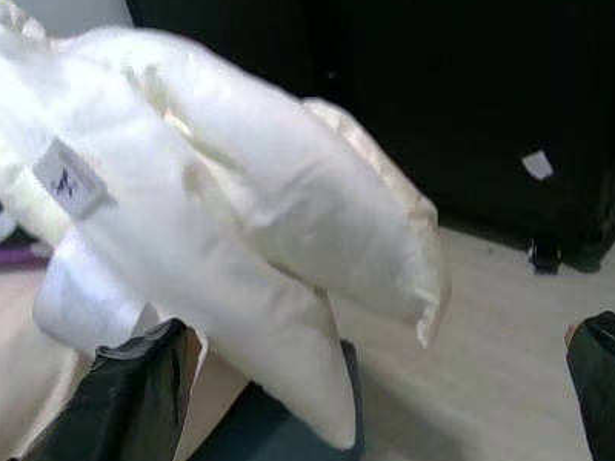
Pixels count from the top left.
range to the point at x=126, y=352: 88 millimeters.
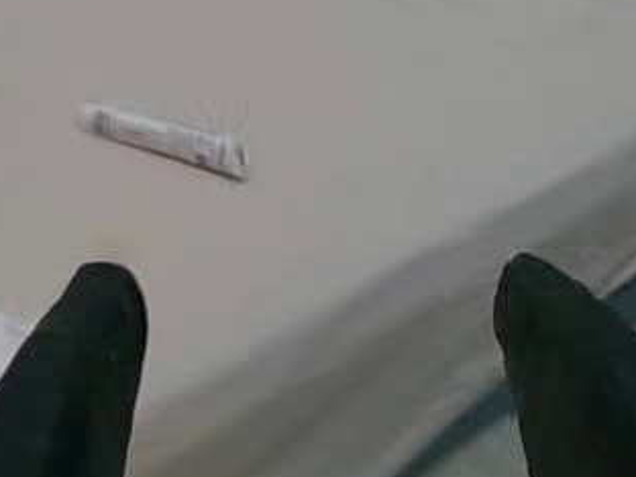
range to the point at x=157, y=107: 633 millimeters.
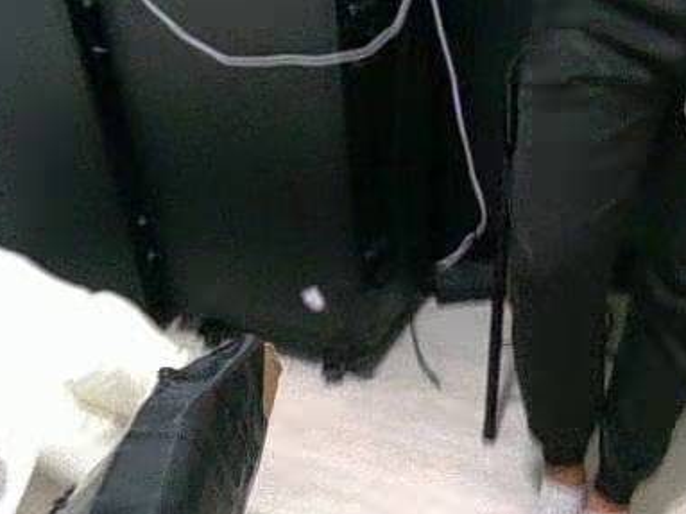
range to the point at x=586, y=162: 747 millimeters.
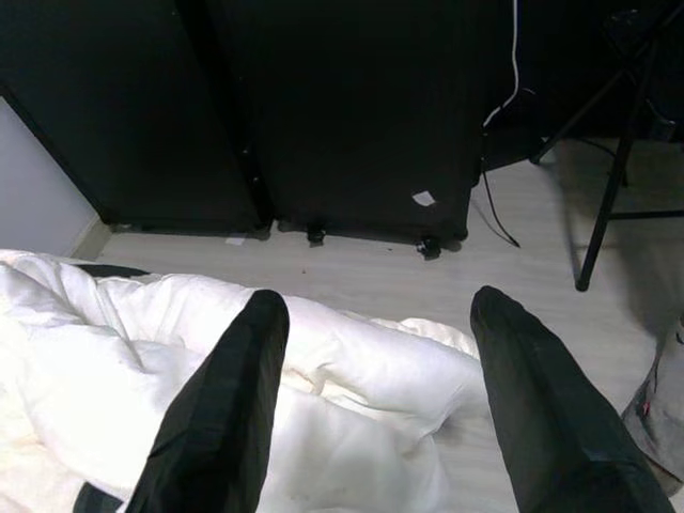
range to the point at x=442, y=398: 346 millimeters.
